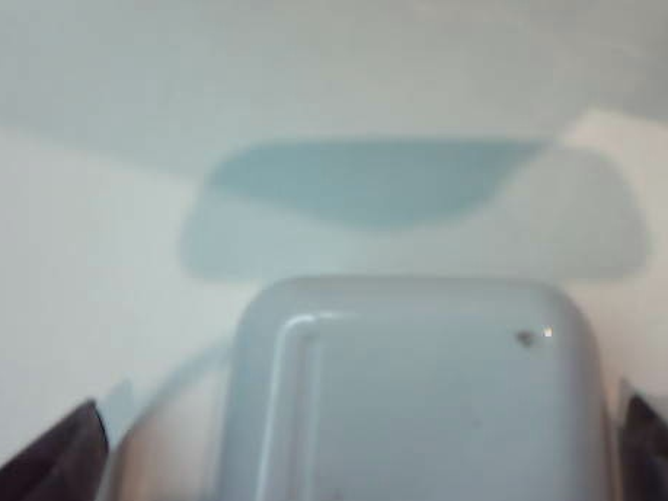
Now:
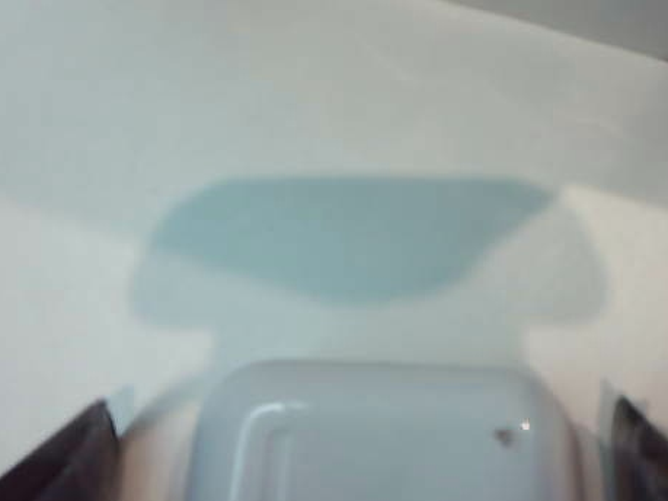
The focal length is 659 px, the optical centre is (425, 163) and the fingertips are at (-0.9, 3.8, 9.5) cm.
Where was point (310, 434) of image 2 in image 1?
[341, 340]
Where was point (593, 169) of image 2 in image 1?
[617, 96]
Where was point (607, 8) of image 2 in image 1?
out of view
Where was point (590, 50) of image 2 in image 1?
out of view
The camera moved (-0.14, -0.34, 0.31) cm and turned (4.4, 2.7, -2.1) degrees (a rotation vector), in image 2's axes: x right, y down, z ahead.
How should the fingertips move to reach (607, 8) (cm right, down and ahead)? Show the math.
Same point in image 1: out of view, so can't triangulate
Estimated depth ≈ 13.1 cm
Right of the camera = (x - centre x) * depth / focal length = (607 - 425) * 13.1 / 659 = 3.6 cm
Down from the camera = (y - centre y) * depth / focal length = (8 - 163) * 13.1 / 659 = -3.1 cm
Offset = (right, down, depth) - fingertips = (3.6, -3.1, 13.1) - (-0.9, 3.8, 9.5) = (4.5, -6.9, 3.6) cm
Between the fingers? no
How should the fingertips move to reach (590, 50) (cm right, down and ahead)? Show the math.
Same point in image 1: out of view, so can't triangulate
Estimated depth ≈ 13.9 cm
Right of the camera = (x - centre x) * depth / focal length = (590 - 425) * 13.9 / 659 = 3.5 cm
Down from the camera = (y - centre y) * depth / focal length = (50 - 163) * 13.9 / 659 = -2.4 cm
Offset = (right, down, depth) - fingertips = (3.5, -2.4, 13.9) - (-0.9, 3.8, 9.5) = (4.4, -6.2, 4.4) cm
Between the fingers? no
